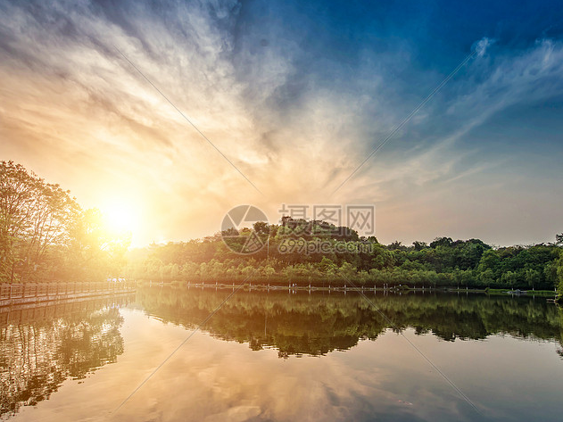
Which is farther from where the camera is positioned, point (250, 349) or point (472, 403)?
point (250, 349)

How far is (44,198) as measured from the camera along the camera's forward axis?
131 ft

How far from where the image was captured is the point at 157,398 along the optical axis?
28.2 ft

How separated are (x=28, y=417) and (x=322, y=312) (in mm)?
23909

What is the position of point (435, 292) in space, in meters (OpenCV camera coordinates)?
(33.32, 17.65, 77.53)

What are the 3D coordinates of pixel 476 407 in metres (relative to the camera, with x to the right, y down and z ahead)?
(4.53, 4.58, 8.20)

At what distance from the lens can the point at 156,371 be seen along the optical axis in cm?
1100

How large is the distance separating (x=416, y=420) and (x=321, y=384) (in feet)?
9.72

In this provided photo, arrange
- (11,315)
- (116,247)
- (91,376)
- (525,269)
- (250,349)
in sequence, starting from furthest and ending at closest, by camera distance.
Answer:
(525,269), (116,247), (11,315), (250,349), (91,376)

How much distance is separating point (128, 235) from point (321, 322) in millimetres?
37598

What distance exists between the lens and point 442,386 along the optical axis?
9.75 m

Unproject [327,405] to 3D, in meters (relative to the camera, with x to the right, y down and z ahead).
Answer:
(1.06, 4.47, 8.23)

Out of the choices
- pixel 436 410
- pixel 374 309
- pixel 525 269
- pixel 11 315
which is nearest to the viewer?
pixel 436 410

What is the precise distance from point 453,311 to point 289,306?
50.1 ft

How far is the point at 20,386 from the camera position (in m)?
9.05

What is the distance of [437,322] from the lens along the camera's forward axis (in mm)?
24707

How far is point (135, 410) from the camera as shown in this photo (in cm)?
780

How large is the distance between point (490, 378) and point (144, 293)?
51164mm

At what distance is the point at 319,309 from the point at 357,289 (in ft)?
145

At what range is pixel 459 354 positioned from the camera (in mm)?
14100

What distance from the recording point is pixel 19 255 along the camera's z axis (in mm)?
35724

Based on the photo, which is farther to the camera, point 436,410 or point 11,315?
point 11,315

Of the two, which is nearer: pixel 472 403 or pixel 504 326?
pixel 472 403
